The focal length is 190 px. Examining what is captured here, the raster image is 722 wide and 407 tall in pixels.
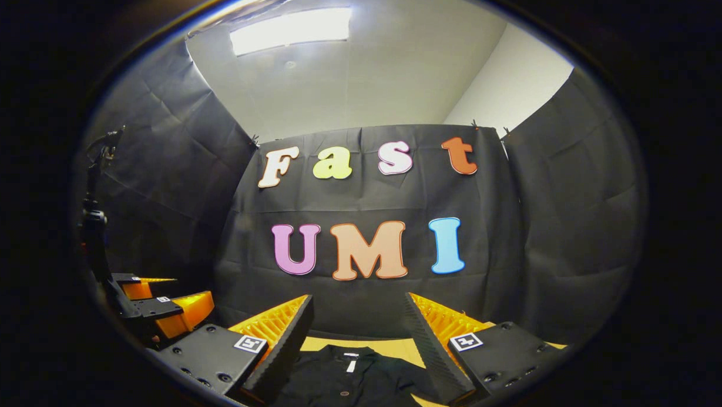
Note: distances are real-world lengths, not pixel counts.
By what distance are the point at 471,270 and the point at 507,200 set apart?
1.566 ft

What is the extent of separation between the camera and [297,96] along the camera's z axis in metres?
2.02

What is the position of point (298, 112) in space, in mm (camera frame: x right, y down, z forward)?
(-833, -1447, 2296)

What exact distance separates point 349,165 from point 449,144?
2.046 feet

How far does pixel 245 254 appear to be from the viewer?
95.3 cm

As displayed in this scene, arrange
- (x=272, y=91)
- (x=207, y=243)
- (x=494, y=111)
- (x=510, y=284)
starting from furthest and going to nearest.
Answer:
(x=272, y=91) → (x=494, y=111) → (x=207, y=243) → (x=510, y=284)

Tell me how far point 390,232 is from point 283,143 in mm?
1025

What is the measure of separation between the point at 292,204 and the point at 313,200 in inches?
5.01

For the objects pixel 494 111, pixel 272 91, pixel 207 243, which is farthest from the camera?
pixel 272 91

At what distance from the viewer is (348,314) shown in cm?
77.1

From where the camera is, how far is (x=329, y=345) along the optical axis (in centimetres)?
56.3

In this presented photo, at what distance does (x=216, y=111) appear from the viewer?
666 mm

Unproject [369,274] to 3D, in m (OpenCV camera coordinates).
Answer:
(0.043, 0.370, 0.837)

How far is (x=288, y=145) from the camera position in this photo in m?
1.25

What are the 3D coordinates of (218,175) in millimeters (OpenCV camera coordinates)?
(-798, -209, 875)

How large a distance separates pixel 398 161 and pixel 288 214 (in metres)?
0.70

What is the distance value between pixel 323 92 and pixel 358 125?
0.79m

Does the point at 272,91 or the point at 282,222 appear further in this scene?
the point at 272,91

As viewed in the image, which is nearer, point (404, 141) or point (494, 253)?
point (494, 253)

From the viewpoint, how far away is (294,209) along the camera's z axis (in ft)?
3.41

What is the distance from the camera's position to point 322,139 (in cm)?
123.6

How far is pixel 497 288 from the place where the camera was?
670 mm

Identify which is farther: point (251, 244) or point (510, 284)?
point (251, 244)
